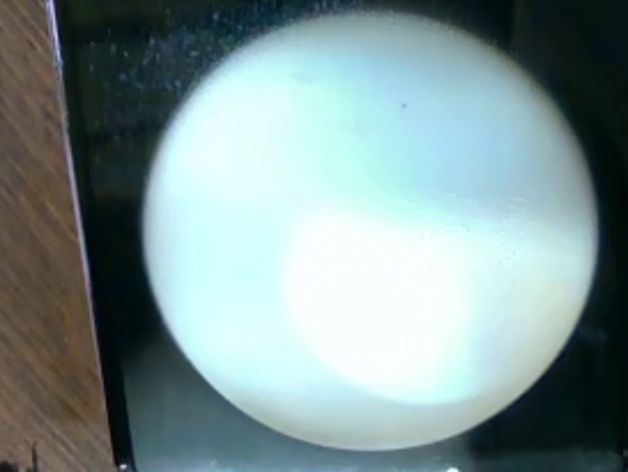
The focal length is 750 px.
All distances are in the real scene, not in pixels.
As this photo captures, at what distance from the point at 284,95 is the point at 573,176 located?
0.125 ft

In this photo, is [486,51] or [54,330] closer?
[486,51]

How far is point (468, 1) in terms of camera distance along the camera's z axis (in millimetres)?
90

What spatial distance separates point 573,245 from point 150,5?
0.200 ft

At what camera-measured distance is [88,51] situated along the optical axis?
3.80 inches

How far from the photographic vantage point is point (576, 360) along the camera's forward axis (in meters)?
0.099

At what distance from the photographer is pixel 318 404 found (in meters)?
0.103

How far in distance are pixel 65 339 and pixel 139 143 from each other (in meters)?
0.033

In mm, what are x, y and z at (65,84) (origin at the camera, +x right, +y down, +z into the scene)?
(-31, -19, 98)

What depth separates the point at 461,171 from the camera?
0.306ft

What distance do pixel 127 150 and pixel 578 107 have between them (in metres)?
0.057

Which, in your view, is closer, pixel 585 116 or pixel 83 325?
pixel 585 116

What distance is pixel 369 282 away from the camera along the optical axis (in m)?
0.097

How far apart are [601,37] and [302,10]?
3.7 cm

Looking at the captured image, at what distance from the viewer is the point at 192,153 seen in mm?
97

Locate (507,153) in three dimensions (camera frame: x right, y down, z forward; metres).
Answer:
(0.024, -0.010, 0.093)

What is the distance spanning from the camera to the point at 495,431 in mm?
103

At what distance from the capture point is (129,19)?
0.312ft

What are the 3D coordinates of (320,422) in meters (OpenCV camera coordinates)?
(0.001, 0.026, 0.104)

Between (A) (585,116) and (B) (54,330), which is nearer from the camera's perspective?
(A) (585,116)

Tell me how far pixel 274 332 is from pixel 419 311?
20 mm
